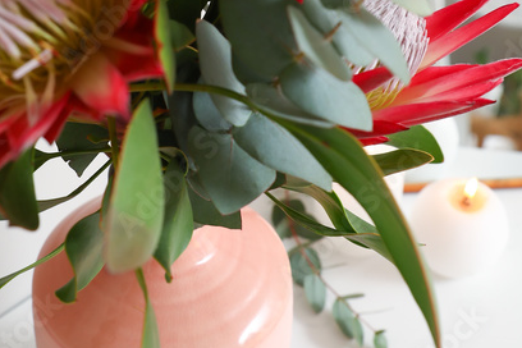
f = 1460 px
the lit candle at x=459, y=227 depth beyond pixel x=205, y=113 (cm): 40.6
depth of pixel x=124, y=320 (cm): 92.3
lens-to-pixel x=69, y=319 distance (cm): 93.0
